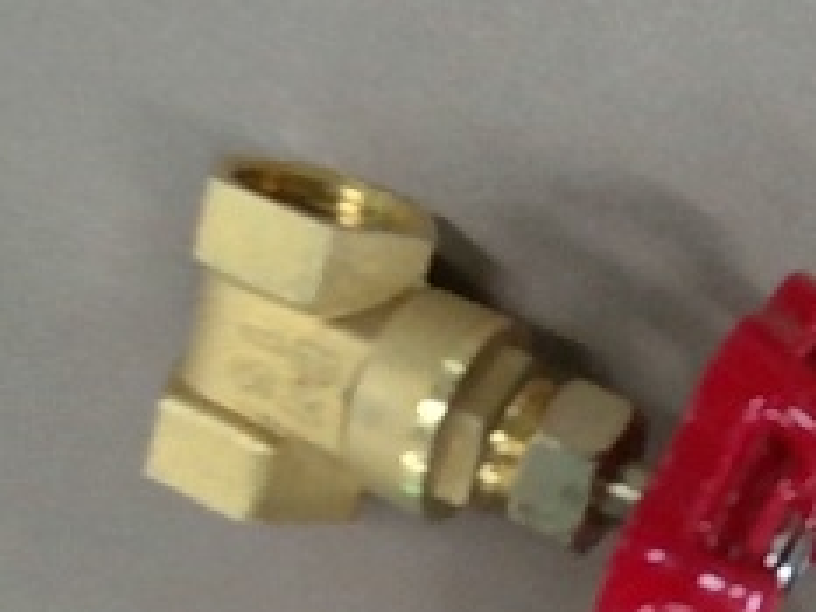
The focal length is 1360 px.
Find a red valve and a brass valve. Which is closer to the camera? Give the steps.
Red valve: pixel (789, 407), depth ≈ 11.4 cm
Brass valve: pixel (330, 382), depth ≈ 13.7 cm
Comparison: 11.4 < 13.7
Answer: red valve
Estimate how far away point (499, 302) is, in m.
0.16
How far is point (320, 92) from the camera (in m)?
0.15
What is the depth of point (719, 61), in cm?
14.4
